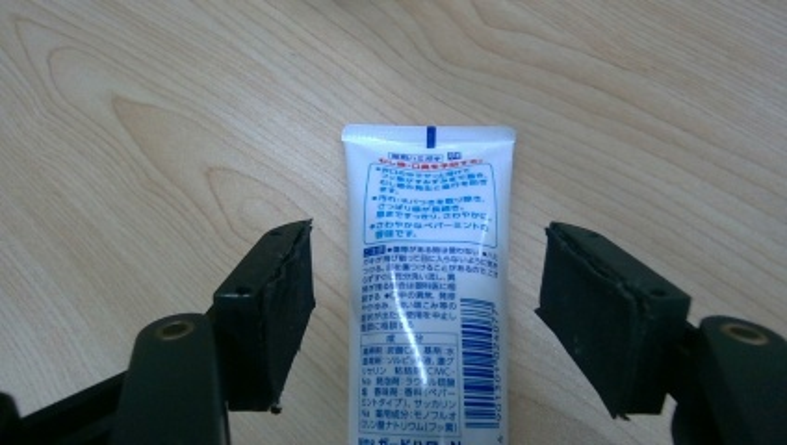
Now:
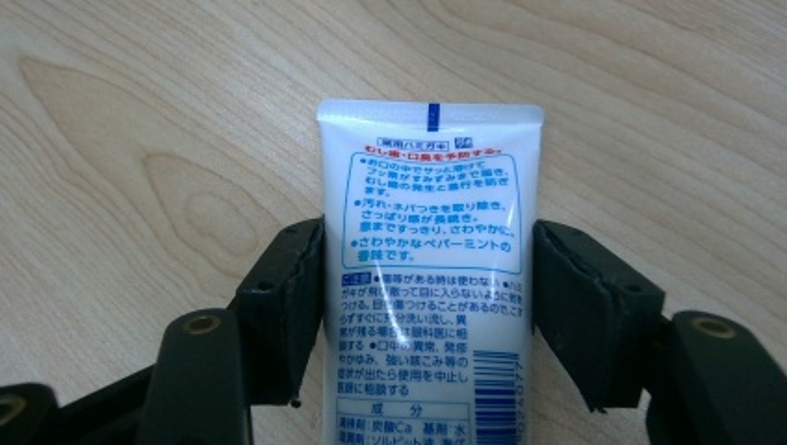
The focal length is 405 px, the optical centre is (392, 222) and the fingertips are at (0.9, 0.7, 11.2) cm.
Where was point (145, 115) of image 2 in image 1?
[208, 140]
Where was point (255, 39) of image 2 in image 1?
[293, 81]
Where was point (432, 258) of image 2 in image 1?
[430, 235]
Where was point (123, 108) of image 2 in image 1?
[191, 134]
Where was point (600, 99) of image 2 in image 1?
[561, 122]
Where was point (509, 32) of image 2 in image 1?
[489, 73]
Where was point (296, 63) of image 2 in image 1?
[324, 99]
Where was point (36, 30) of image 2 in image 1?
[125, 77]
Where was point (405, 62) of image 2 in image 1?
[409, 96]
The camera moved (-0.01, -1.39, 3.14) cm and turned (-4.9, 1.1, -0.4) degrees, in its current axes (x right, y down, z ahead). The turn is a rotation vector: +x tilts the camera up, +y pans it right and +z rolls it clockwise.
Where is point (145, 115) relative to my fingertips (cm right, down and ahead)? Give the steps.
In image 1: (208, 140)
Lens distortion: small
With the camera's turn undone = (208, 140) rotated by (4.9, -1.1, 0.4) degrees = (195, 101)
Disparity in x = 195 − 145 = 50 px
Pixels from centre = 195 − 392 = -197 px
Depth = (focal length × move right − pixels from centre × move ahead) / disparity = (405 × (-0.01) − (-197) × 3.14) / 50 = (-4.05 − (-618.58)) / 50 = 614.53 / 50 = 12.3 cm
Right of the camera = (x − centre x) × depth / focal length = (145 − 392) × 12.3 / 405 = -7.5 cm
Down from the camera = (y − centre y) × depth / focal length = (115 − 222) × 12.3 / 405 = -3.2 cm
From the fingertips = (right, down, depth) − fingertips = (-7.5, -3.2, 12.3) − (0.9, 0.7, 11.2) = (-8.4, -3.9, 1.1) cm
Between the fingers? no
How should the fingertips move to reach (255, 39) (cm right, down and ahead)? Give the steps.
In image 1: (293, 81)
Lens distortion: small
With the camera's turn undone = (293, 81) rotated by (4.9, -1.1, 0.4) degrees = (282, 39)
Disparity in x = 282 − 255 = 27 px
Pixels from centre = 282 − 392 = -110 px
Depth = (focal length × move right − pixels from centre × move ahead) / disparity = (405 × (-0.01) − (-110) × 3.14) / 27 = (-4.05 − (-345.4)) / 27 = 341.35 / 27 = 12.6 cm
Right of the camera = (x − centre x) × depth / focal length = (255 − 392) × 12.6 / 405 = -4.3 cm
Down from the camera = (y − centre y) × depth / focal length = (39 − 222) × 12.6 / 405 = -5.7 cm
From the fingertips = (right, down, depth) − fingertips = (-4.3, -5.7, 12.6) − (0.9, 0.7, 11.2) = (-5.2, -6.4, 1.4) cm
Between the fingers? no
